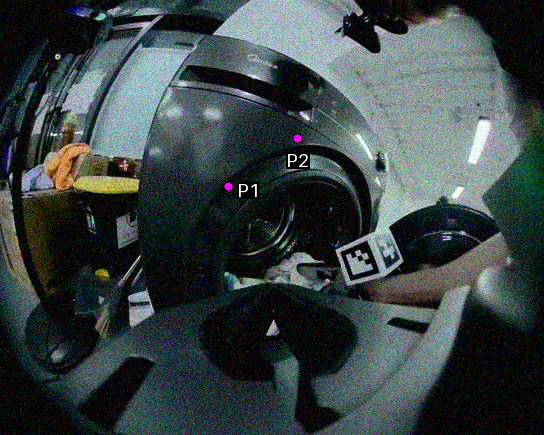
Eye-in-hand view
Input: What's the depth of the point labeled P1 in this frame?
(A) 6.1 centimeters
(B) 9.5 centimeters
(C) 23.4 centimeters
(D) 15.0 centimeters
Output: D
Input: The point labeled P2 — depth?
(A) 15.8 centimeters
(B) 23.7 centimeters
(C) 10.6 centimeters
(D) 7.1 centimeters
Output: A
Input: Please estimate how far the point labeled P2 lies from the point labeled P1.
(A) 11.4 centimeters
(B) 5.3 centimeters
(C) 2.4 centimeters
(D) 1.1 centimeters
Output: A
